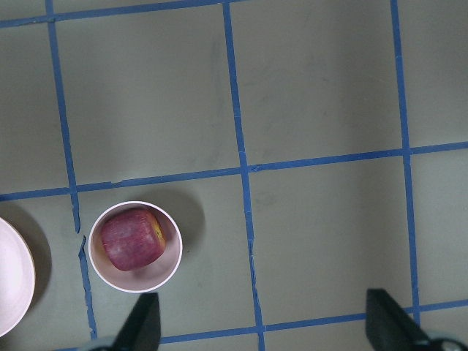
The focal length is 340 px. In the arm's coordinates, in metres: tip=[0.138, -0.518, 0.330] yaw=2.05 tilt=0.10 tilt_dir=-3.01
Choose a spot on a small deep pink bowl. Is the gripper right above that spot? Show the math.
Small deep pink bowl: pixel (150, 277)
Where the gripper would land: (238, 215)
Offset right in the image ≈ -0.124 m
Offset up in the image ≈ -0.080 m
Image right, in the arm's axes = (cos(yaw), sin(yaw)) = (cos(2.05), sin(2.05)) = (-0.461, 0.887)
Image up, in the arm's axes = (-sin(yaw), cos(yaw)) = (-0.887, -0.461)
Move = offset right · image right + offset up · image up = -0.124 · (-0.461, 0.887) + (-0.080) · (-0.887, -0.461) = (0.128, -0.073) m
New position = tip + move = (0.138, -0.518) + (0.128, -0.073) = (0.266, -0.591) m
Length of the move = √(0.128² + (-0.073)²) = 0.147 m
Lined up (within 0.02 m)? 0.147 ≥ 0.02, so no
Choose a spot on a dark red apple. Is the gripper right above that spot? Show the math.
Dark red apple: pixel (132, 238)
Where the gripper would land: (238, 215)
Offset right in the image ≈ -0.136 m
Offset up in the image ≈ -0.018 m
Image right, in the arm's axes = (cos(yaw), sin(yaw)) = (cos(2.05), sin(2.05)) = (-0.461, 0.887)
Image up, in the arm's axes = (-sin(yaw), cos(yaw)) = (-0.887, -0.461)
Move = offset right · image right + offset up · image up = -0.136 · (-0.461, 0.887) + (-0.018) · (-0.887, -0.461) = (0.079, -0.112) m
New position = tip + move = (0.138, -0.518) + (0.079, -0.112) = (0.217, -0.630) m
Length of the move = √(0.079² + (-0.112)²) = 0.137 m
Lined up (within 0.02 m)? 0.137 ≥ 0.02, so no
